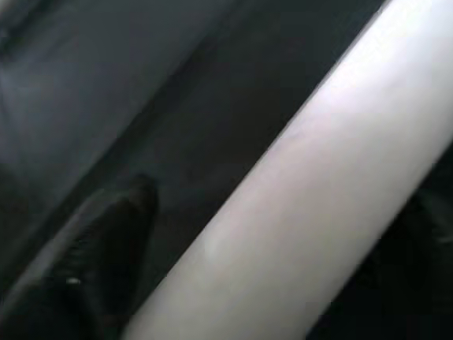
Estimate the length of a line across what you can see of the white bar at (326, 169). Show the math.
Physical span: about 3.1 cm
Opposite edges: (282, 133), (391, 221)
Span in the image = sqrt((391 - 282)^2 + (221 - 133)^2) = 140 px
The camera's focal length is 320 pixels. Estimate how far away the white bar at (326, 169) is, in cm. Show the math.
Distance from the camera = focal length * physical span / span in the image = 320 * 3.1 / 140 = 7.1 cm
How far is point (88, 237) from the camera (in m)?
0.064
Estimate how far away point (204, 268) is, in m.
0.067
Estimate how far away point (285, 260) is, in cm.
6.7
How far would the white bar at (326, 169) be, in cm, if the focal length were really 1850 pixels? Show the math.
Distance from the camera = focal length * physical span / span in the image = 1850 * 3.1 / 140 = 41.0 cm
